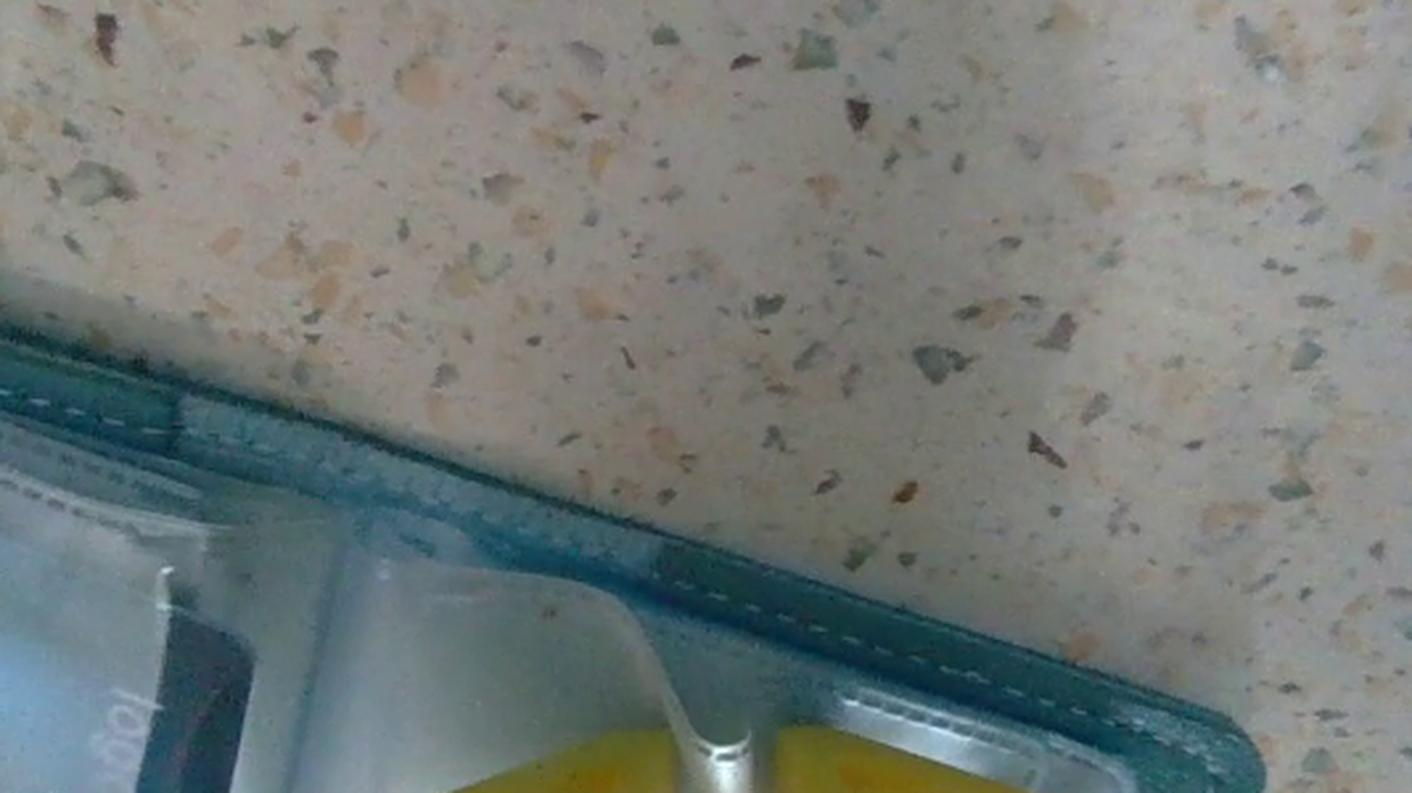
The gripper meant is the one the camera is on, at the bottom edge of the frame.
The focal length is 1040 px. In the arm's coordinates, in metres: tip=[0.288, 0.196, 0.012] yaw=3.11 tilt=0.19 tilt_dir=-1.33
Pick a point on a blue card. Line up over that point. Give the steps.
Blue card: at (19, 656)
Where the gripper would land: (725, 772)
Error right in the image ≈ -0.057 m
Error up in the image ≈ 0.016 m
Image right, in the arm's axes = (cos(yaw), sin(yaw)) = (cos(3.11), sin(3.11)) = (-1.000, 0.032)
Image up, in the arm's axes = (-sin(yaw), cos(yaw)) = (-0.032, -1.000)
Move = error right × image right + error up × image up = -0.057 × (-1.000, 0.032) + 0.016 × (-0.032, -1.000) = (0.056, -0.018) m
Goal = tip + move = (0.288, 0.196) + (0.056, -0.018) = (0.344, 0.178) m
Distance to move = √(0.056² + (-0.018)²) = 0.059 m
Lined up before the move (within 0.02 m)? 0.059 ≥ 0.02, so no
